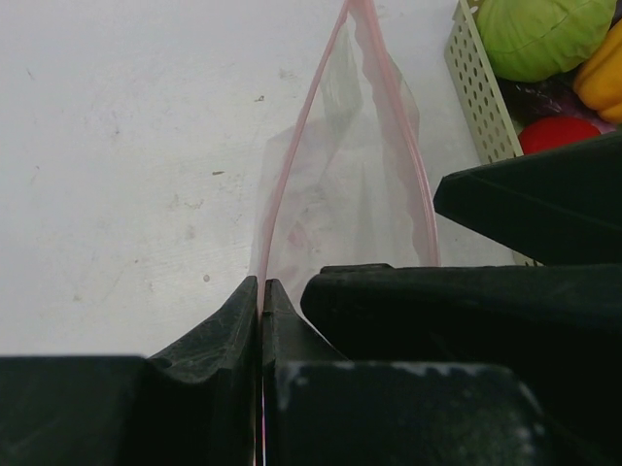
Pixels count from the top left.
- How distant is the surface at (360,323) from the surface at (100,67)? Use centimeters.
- ~48.5 cm
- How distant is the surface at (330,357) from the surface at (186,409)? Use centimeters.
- ~4.0 cm
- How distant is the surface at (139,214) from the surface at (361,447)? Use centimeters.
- ~43.8 cm
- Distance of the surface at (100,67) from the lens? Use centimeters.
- Roughly 45.7 cm.
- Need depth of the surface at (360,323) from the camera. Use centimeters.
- Close to 9.7 cm.
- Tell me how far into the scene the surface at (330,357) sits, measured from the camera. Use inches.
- Depth: 3.1 in.
